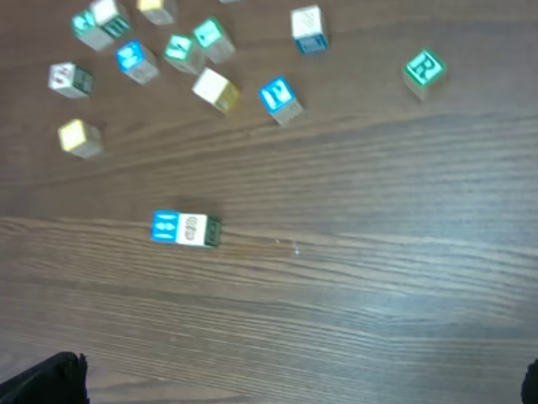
Width across the wooden cube at pixel (78, 134), please.
The span of the wooden cube at pixel (78, 134) from edge to edge is 4.3 cm.
How distant is the green-faced cube at pixel (426, 67) from the blue-faced cube at pixel (277, 98)?
The estimated distance from the green-faced cube at pixel (426, 67) to the blue-faced cube at pixel (277, 98) is 14.4 cm.
What's the depth to the blue-faced cube at pixel (277, 98)?
The blue-faced cube at pixel (277, 98) is at a depth of 42.9 cm.
Which of the wooden cube at pixel (78, 134) and the green-faced cube at pixel (426, 67) is the camera farther from?
Comparing how far the wooden cube at pixel (78, 134) and the green-faced cube at pixel (426, 67) are from the camera, the farther is the wooden cube.
